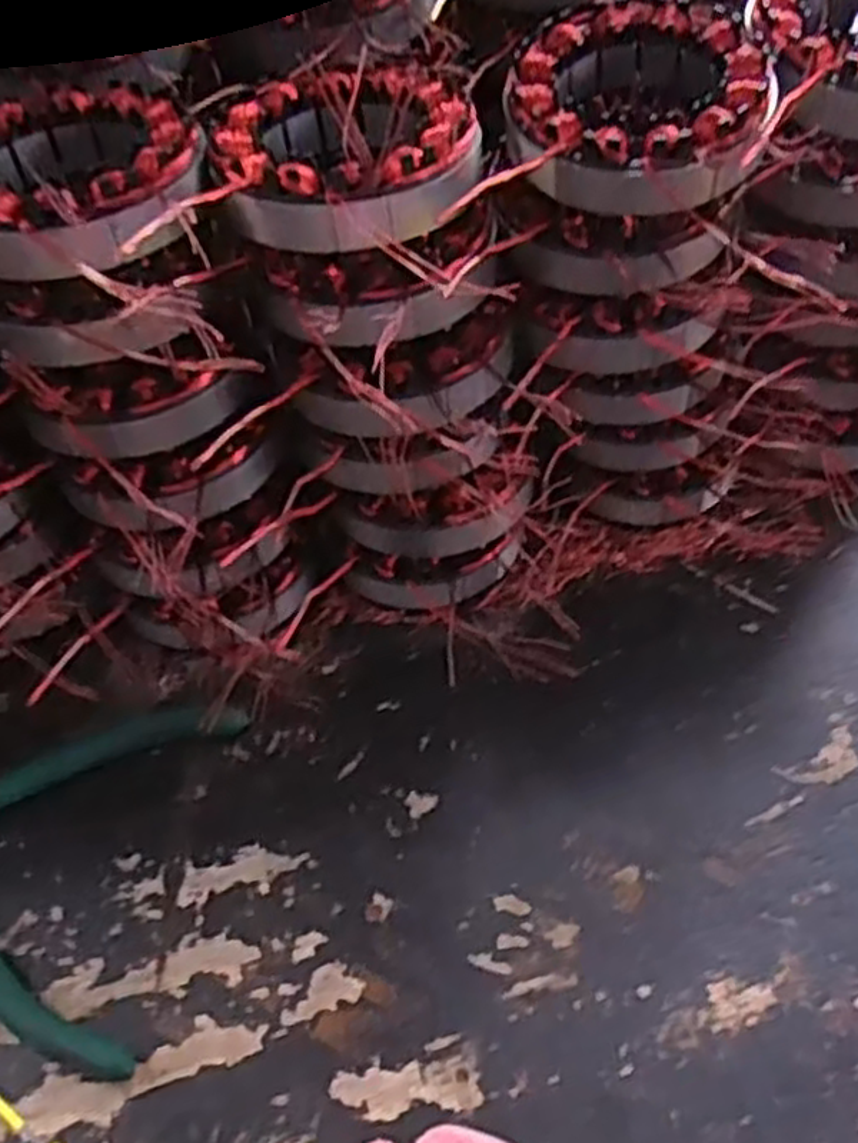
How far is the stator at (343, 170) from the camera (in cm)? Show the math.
Edges: (206, 154), (482, 154)
Real size: about 9.0 cm
Apparent size = 482 - 206 = 276 px
Focal length: about 980 px
Depth = focal length * real size / apparent size = 980 * 9.0 / 276 = 32.0 cm
